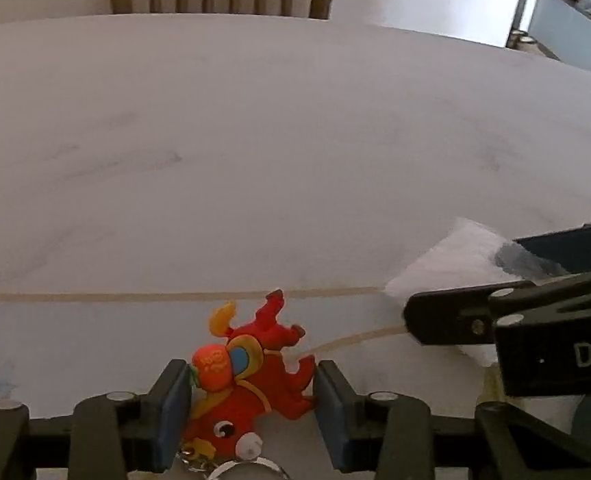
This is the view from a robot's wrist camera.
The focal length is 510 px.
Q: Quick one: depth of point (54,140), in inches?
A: Approx. 9.9 in.
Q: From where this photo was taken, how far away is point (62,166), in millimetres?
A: Approx. 236 mm.
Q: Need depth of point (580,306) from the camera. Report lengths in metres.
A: Approx. 0.100 m.
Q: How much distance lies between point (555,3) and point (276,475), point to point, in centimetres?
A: Approx. 292.9 cm.
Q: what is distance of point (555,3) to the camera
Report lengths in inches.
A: Approx. 91.1 in.
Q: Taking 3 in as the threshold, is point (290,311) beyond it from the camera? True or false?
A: True.
